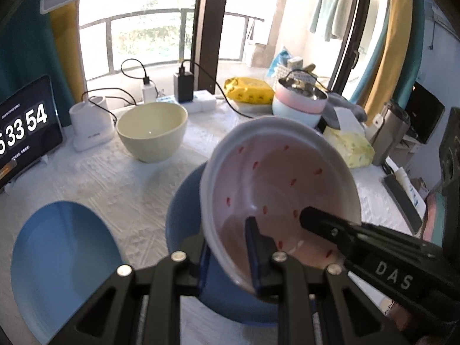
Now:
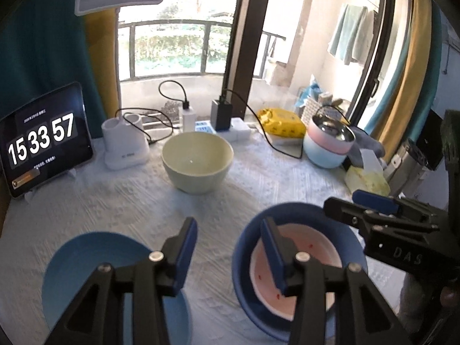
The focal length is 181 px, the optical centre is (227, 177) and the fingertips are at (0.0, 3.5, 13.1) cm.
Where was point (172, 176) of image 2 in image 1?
[127, 145]
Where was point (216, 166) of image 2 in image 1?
[168, 129]
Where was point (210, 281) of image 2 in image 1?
[161, 250]
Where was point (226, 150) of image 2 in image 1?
[181, 114]
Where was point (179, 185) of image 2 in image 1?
[137, 155]
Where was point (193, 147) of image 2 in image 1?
[151, 117]
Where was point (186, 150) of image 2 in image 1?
[142, 119]
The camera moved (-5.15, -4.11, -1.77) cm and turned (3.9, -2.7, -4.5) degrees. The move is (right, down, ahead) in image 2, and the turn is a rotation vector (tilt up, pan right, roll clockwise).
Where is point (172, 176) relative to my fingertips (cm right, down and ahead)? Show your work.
In image 1: (127, 145)
Lens distortion: too large to triangulate
Depth ~ 25.9 cm
Right of the camera ~ -8.2 cm
Down from the camera ~ -0.2 cm
From the fingertips = (right, down, depth) - fingertips = (-8.2, -0.2, 25.9) - (0.0, 3.5, 13.1) = (-8.2, -3.7, 12.8) cm
Between the fingers? no
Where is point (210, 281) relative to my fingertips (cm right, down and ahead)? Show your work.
In image 1: (161, 250)
Lens distortion: too large to triangulate
Depth ~ 20.0 cm
Right of the camera ~ -2.2 cm
Down from the camera ~ 13.0 cm
From the fingertips = (right, down, depth) - fingertips = (-2.2, 13.0, 20.0) - (0.0, 3.5, 13.1) = (-2.2, 9.5, 6.9) cm
Between the fingers? no
